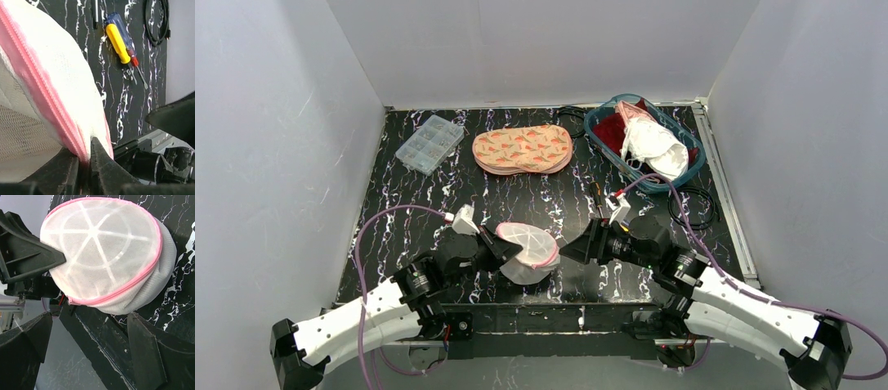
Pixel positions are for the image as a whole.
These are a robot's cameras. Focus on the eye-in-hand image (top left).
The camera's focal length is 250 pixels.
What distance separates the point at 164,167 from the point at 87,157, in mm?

approx. 410 mm

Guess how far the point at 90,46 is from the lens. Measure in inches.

approx. 15.8 in

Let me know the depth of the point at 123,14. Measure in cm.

approx. 48.8 cm

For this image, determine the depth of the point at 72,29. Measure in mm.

approx. 361 mm

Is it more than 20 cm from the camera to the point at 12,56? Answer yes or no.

no

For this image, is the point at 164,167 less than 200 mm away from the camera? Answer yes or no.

no

